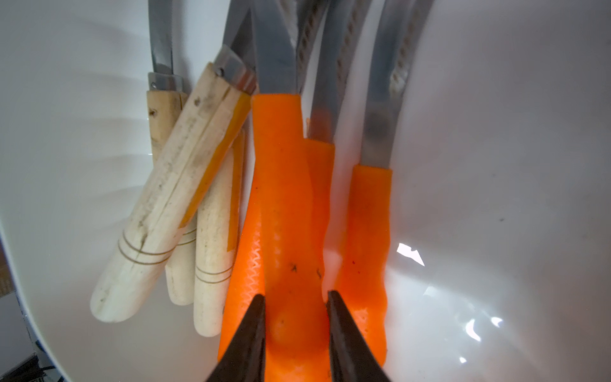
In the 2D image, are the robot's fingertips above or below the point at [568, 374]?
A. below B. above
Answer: B.
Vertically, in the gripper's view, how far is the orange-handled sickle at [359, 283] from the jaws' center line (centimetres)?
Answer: up: 0.8 cm
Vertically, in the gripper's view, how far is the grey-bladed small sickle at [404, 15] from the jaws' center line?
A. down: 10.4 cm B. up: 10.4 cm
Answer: B.
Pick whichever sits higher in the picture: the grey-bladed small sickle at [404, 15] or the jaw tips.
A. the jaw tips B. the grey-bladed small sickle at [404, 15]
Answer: B.
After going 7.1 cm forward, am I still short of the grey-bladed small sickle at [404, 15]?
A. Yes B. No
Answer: B.
